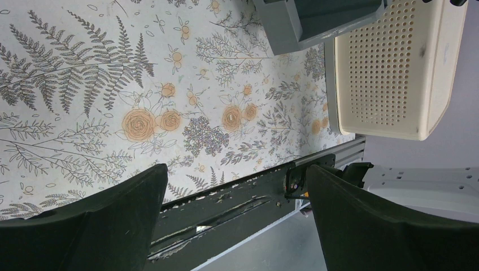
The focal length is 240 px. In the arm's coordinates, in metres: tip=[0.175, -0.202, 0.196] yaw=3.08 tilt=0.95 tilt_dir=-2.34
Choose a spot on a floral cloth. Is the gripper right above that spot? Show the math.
Floral cloth: pixel (147, 83)
Where the gripper would land: (130, 128)
Offset right in the image: about 0.023 m
Offset up in the image: about 0.054 m
Image right, in the arm's axes = (cos(yaw), sin(yaw)) = (cos(3.08), sin(3.08)) = (-0.998, 0.062)
Image up, in the arm's axes = (-sin(yaw), cos(yaw)) = (-0.062, -0.998)
Move = offset right * image right + offset up * image up = 0.023 * (-0.998, 0.062) + 0.054 * (-0.062, -0.998) = (-0.026, -0.052) m
Target = tip + move = (0.175, -0.202) + (-0.026, -0.052) = (0.149, -0.254) m
Length of the move = sqrt((-0.026)^2 + (-0.052)^2) = 0.058 m
Lined up (within 0.02 m)? 0.058 >= 0.02, so no
